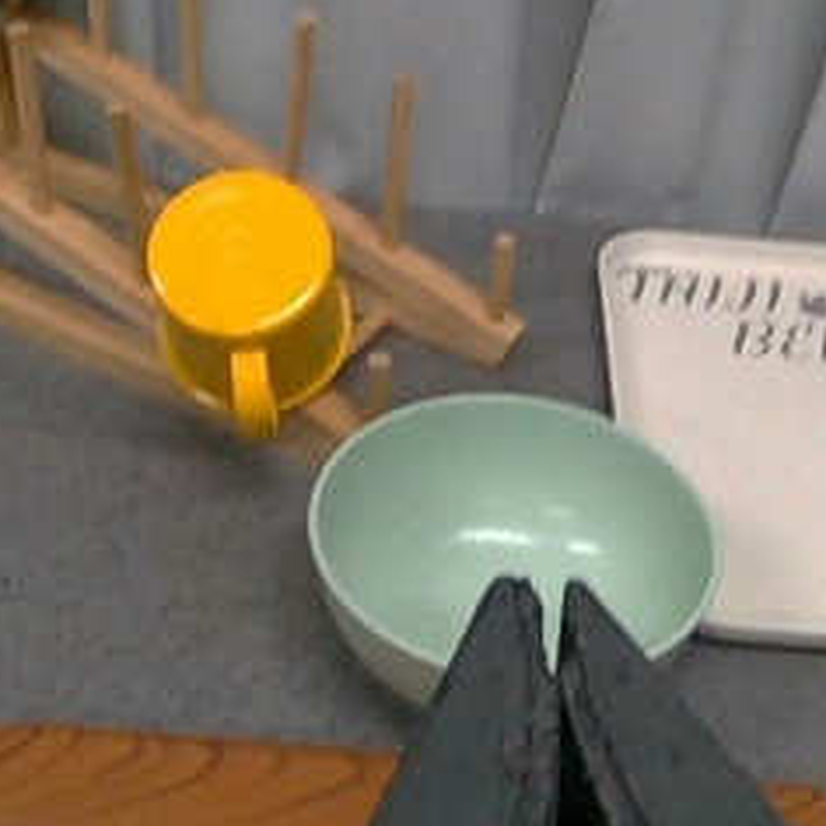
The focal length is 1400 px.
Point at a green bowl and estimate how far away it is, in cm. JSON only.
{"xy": [467, 491], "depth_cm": 51.8}
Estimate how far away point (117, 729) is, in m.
0.442
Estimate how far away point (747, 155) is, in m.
0.737
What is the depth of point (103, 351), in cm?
60.9
